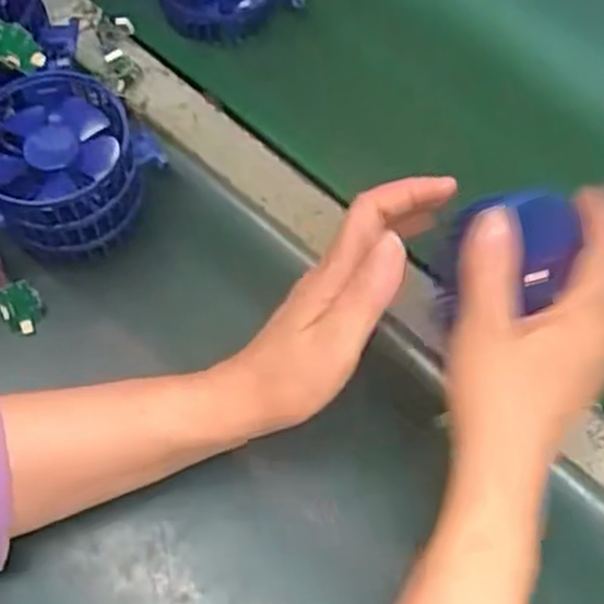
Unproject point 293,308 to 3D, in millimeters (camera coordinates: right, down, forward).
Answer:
(-5, 3, 405)

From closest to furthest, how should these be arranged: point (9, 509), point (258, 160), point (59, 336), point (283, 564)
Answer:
point (9, 509), point (283, 564), point (59, 336), point (258, 160)

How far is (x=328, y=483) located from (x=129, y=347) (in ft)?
0.468

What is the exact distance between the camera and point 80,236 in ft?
1.580

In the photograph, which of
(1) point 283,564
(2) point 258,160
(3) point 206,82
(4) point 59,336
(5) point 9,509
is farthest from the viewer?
(3) point 206,82

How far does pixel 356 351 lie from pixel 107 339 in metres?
0.175

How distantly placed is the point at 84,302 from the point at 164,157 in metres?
0.103

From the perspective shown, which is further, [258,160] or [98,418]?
[258,160]

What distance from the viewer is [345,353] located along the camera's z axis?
38.9 cm

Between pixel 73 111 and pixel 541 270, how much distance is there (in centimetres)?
28.3

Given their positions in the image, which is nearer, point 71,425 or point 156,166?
point 71,425

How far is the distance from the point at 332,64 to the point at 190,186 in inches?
7.54

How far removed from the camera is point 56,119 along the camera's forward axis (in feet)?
1.615

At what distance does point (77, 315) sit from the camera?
0.498 meters

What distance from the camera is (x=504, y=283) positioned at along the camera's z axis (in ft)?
1.260

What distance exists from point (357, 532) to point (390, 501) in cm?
2.4

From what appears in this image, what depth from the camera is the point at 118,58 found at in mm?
560

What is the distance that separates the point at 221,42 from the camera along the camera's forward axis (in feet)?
1.975

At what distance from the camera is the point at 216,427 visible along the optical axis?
0.399m

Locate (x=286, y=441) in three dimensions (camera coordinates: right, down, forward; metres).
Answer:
(-0.009, 0.081, 0.481)

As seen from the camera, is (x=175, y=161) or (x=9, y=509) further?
(x=175, y=161)

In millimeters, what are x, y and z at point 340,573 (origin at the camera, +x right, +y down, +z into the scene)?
(20, 142, 437)

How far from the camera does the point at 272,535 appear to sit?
17.69 inches
